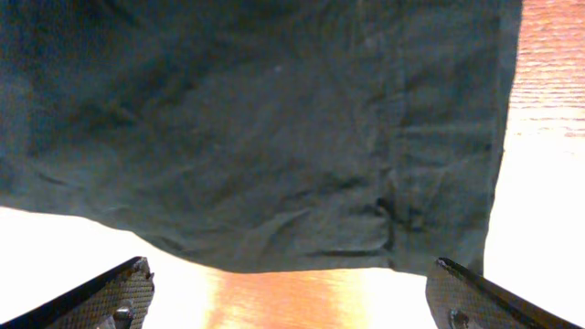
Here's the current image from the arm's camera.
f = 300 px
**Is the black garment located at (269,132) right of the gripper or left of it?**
Left

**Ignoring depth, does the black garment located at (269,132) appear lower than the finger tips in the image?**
No

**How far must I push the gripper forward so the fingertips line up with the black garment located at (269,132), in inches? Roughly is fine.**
Approximately 5 in

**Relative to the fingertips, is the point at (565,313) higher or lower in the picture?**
Lower

